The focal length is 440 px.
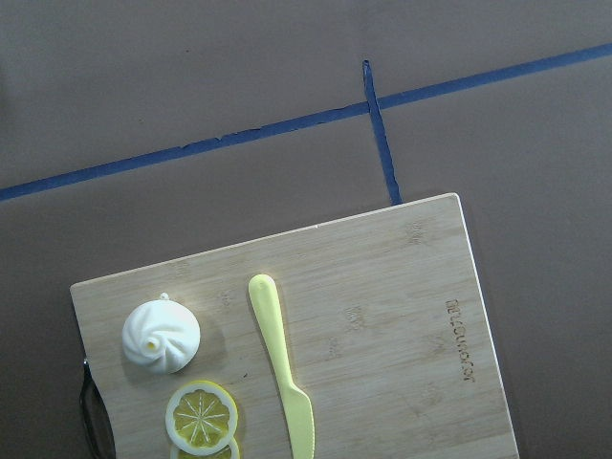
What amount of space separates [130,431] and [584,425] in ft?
1.268

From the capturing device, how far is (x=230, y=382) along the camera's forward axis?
0.366 metres

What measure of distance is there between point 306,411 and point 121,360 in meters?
0.158

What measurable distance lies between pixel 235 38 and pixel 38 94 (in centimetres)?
17.5

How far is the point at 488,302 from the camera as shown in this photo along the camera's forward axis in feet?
1.250

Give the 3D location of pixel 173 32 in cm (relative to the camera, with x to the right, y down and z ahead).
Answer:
(-11.3, -17.0, 37.7)

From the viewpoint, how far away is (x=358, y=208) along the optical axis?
1.245 ft

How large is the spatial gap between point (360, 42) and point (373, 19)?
0.022 m

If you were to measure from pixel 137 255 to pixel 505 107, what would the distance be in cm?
33.8

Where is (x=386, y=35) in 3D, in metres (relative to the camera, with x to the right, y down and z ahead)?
(0.068, -0.167, 0.377)

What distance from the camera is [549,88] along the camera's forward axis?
0.378 meters

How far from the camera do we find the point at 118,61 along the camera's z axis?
37.8 centimetres

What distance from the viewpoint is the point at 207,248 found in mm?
380

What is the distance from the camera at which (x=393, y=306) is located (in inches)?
14.41

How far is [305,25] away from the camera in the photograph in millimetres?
377

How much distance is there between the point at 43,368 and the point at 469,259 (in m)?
0.373

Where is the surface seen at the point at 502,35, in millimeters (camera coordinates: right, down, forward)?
(167, -167, 378)

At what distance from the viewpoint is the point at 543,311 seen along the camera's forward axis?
1.250 feet
